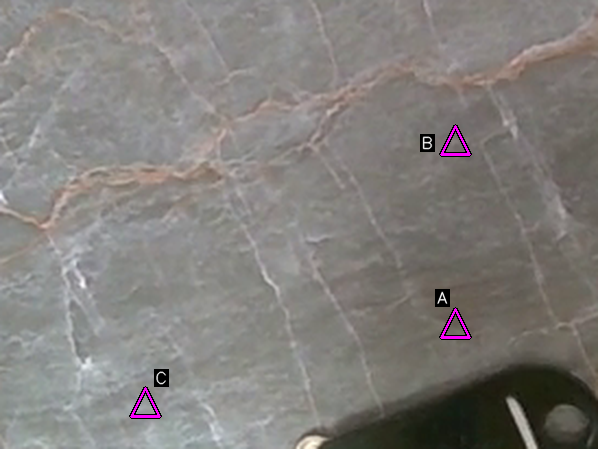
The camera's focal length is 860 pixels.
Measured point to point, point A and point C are 5.2 cm apart.
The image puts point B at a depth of 12.4 cm.
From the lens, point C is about 14.2 cm away.
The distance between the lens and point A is 12.7 cm.
